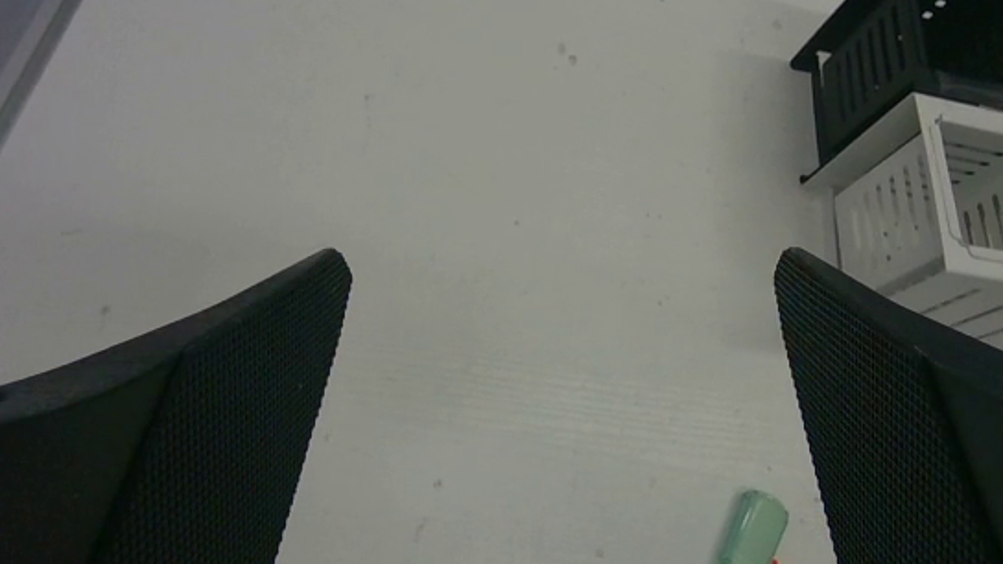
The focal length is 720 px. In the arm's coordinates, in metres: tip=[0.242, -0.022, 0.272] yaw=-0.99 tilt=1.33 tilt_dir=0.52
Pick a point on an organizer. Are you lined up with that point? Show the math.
Organizer: pixel (869, 45)
Going straight down, the gripper lands at: (449, 455)
Offset right in the picture ≈ 0.243 m
Offset up in the picture ≈ 0.248 m
Picture right, in the arm's axes = (cos(yaw), sin(yaw)) = (cos(-0.99), sin(-0.99)) = (0.549, -0.836)
Picture up, in the arm's axes = (-sin(yaw), cos(yaw)) = (0.836, 0.549)
Move = offset right × picture right + offset up × picture up = 0.243 × (0.549, -0.836) + 0.248 × (0.836, 0.549) = (0.341, -0.067) m
New position = tip + move = (0.242, -0.022) + (0.341, -0.067) = (0.583, -0.089) m
Distance to move = √(0.341² + (-0.067)²) = 0.348 m
Lined up (within 0.02 m)? 0.348 ≥ 0.02, so no
